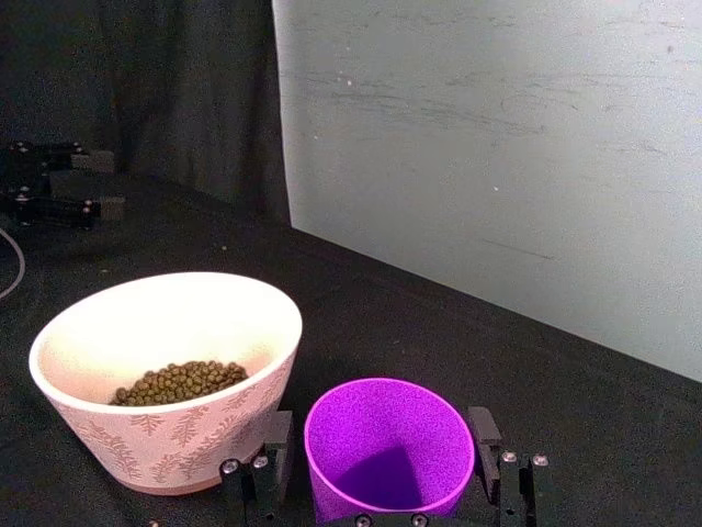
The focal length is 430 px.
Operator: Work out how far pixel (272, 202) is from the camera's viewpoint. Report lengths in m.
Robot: 0.914
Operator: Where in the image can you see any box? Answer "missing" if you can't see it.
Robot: missing
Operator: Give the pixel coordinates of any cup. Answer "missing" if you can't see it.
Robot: (389, 448)
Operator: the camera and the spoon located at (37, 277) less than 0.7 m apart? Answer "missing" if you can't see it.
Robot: missing
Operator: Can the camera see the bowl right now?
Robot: yes
